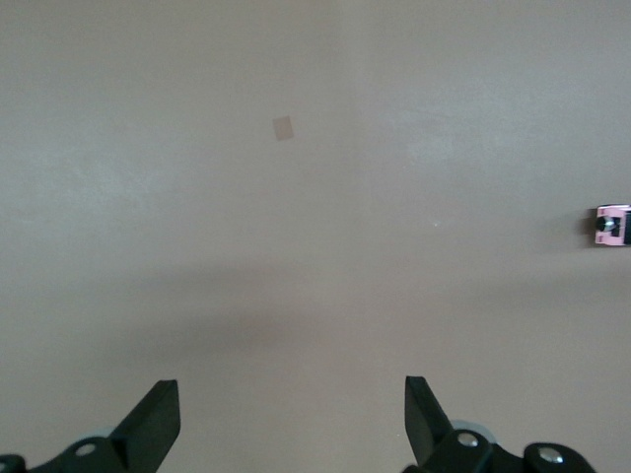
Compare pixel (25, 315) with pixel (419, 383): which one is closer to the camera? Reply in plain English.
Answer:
When pixel (25, 315) and pixel (419, 383) are compared by distance to the camera, the closer is pixel (419, 383).
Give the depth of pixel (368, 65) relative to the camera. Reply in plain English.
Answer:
From where the picture was taken, pixel (368, 65) is about 498mm away.
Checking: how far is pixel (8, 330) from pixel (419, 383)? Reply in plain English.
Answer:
Pixel (419, 383) lies at a distance from pixel (8, 330) of about 661mm.
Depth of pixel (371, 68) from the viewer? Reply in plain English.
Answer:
Pixel (371, 68) appears at a camera distance of 498mm.
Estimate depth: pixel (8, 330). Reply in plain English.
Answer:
The camera sees pixel (8, 330) at a depth of 565mm.
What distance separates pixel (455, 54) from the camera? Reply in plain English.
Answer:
Pixel (455, 54) sits 492mm from the camera.
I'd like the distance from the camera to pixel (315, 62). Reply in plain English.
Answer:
Pixel (315, 62) sits 500mm from the camera.
